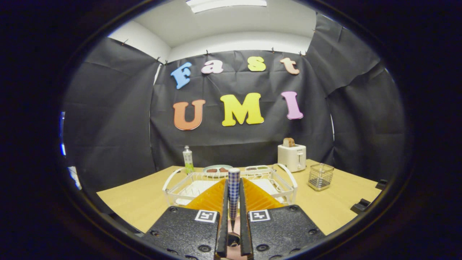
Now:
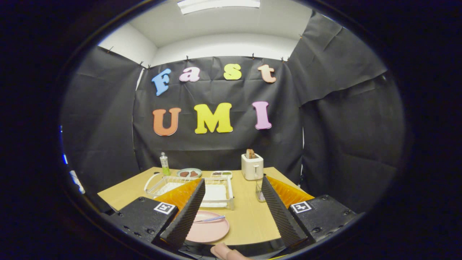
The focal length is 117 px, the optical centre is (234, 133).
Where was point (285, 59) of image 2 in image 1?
[303, 53]
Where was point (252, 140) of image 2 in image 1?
[284, 131]
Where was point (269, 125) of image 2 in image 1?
[301, 115]
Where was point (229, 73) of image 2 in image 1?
[253, 65]
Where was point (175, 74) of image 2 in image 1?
[196, 68]
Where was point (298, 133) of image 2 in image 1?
[328, 124]
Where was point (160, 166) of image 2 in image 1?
[182, 163]
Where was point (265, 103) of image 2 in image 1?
[294, 93]
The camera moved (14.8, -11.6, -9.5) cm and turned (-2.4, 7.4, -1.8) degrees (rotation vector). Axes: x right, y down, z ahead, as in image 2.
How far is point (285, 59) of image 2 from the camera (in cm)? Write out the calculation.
Same point in image 1: (303, 53)
Lens distortion: too large to triangulate
Depth by eye ≈ 112.6 cm
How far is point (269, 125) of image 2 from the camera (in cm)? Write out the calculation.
Same point in image 1: (301, 115)
Lens distortion: too large to triangulate
Depth by eye ≈ 107.8 cm
